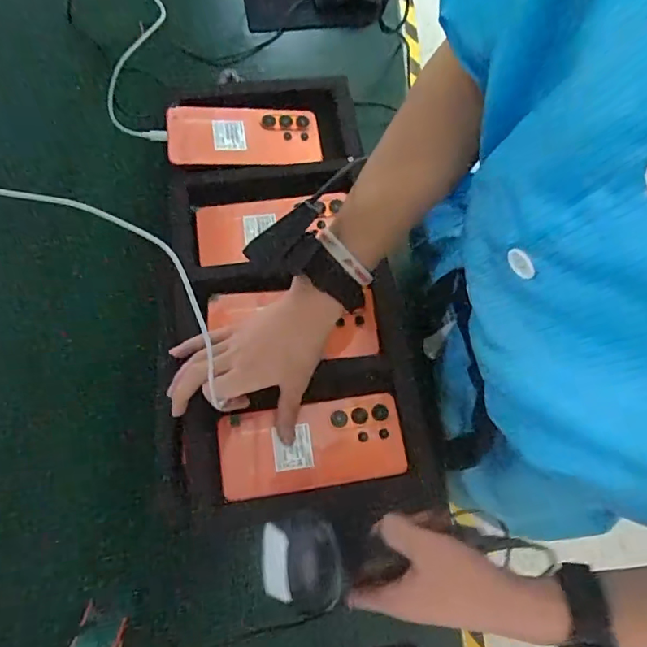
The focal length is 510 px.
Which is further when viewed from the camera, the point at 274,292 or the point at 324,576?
the point at 274,292

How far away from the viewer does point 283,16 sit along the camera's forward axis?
0.81 m

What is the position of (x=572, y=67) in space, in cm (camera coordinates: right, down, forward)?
(12.3, -12.7, 25.4)

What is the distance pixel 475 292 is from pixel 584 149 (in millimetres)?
138

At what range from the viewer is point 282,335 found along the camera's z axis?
1.527ft

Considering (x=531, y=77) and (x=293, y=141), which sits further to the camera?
(x=293, y=141)

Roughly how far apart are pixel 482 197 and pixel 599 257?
116mm

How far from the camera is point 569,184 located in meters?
0.25

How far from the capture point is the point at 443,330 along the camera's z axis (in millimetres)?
521

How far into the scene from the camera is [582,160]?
243mm

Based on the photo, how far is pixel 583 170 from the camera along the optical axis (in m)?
0.24

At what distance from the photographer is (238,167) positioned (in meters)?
0.57

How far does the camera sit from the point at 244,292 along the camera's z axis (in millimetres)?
532

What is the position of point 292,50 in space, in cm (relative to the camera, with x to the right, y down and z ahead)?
(-4.8, -42.0, 78.8)

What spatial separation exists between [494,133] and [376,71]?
1.917ft

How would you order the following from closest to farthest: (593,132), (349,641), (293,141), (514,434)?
(593,132)
(514,434)
(349,641)
(293,141)

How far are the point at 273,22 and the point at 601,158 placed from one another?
2.421 feet

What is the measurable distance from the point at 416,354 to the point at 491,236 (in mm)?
260

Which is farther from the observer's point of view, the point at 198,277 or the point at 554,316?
the point at 198,277

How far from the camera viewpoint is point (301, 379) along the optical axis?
1.575 ft

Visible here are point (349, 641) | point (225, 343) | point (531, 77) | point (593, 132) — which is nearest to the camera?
point (593, 132)

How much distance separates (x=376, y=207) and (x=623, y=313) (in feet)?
0.71

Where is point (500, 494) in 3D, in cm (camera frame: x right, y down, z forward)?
(18.2, 17.6, 52.7)
